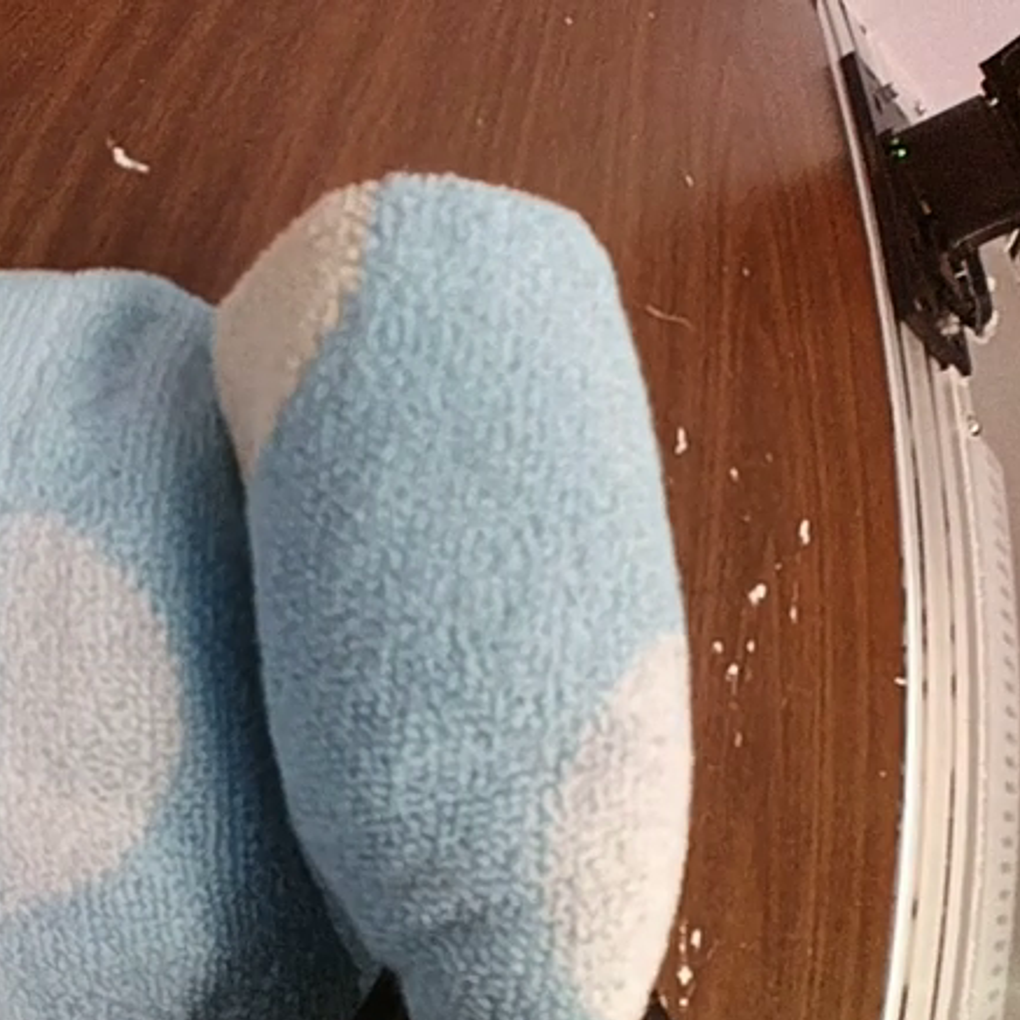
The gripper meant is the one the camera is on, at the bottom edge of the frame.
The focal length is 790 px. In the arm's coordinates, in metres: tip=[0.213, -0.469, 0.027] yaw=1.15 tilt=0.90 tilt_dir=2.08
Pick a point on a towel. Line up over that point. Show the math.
Towel: pixel (437, 608)
Going straight down, the gripper lands at: (511, 991)
Error right in the picture ≈ -0.029 m
Error up in the picture ≈ 0.043 m
Picture right, in the arm's axes = (cos(yaw), sin(yaw)) = (cos(1.15), sin(1.15)) = (0.408, 0.913)
Picture up, in the arm's axes = (-sin(yaw), cos(yaw)) = (-0.913, 0.408)
Move = error right × picture right + error up × picture up = -0.029 × (0.408, 0.913) + 0.043 × (-0.913, 0.408) = (-0.051, -0.009) m
Goal = tip + move = (0.213, -0.469) + (-0.051, -0.009) = (0.162, -0.478) m
Length of the move = √((-0.051)² + (-0.009)²) = 0.052 m
Already lined up (within 0.02 m)? 0.052 ≥ 0.02, so no
